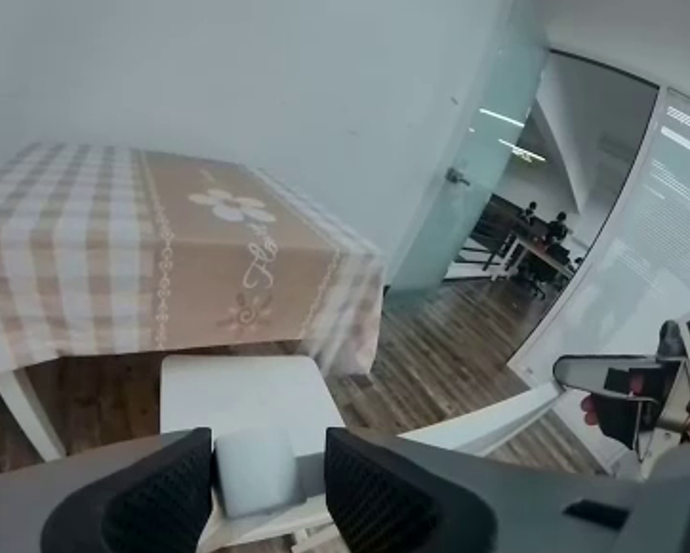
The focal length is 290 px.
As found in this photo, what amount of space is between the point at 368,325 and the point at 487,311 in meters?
2.66

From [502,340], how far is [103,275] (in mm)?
2863

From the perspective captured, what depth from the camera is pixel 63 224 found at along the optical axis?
25.6 cm

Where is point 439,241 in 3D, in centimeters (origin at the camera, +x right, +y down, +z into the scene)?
(66.4, -24.7, 205.7)

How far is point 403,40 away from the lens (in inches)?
44.65

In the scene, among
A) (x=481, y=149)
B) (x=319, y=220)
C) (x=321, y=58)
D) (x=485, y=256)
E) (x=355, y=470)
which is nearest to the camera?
(x=355, y=470)

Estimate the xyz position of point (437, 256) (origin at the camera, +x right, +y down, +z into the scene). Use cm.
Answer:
(68.0, -14.8, 215.6)

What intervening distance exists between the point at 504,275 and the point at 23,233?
503.5 cm

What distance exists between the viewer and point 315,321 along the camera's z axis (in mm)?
636

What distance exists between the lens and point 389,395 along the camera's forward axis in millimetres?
1372

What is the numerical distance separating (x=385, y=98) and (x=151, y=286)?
131.8cm

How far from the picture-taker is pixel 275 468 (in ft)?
0.29

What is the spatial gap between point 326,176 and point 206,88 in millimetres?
640

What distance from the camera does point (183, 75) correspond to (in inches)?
27.77

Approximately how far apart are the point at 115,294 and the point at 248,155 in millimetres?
831

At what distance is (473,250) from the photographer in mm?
3876

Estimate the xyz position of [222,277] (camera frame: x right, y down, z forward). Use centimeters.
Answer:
(-19.2, 0.0, 42.3)

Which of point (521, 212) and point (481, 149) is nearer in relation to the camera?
point (481, 149)

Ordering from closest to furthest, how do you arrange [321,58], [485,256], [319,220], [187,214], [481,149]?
[187,214]
[319,220]
[321,58]
[481,149]
[485,256]

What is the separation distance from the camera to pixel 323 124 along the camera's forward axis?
1.13 m

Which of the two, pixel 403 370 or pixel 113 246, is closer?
pixel 113 246

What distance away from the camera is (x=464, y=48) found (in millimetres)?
1371

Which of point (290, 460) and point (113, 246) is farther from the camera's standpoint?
point (113, 246)
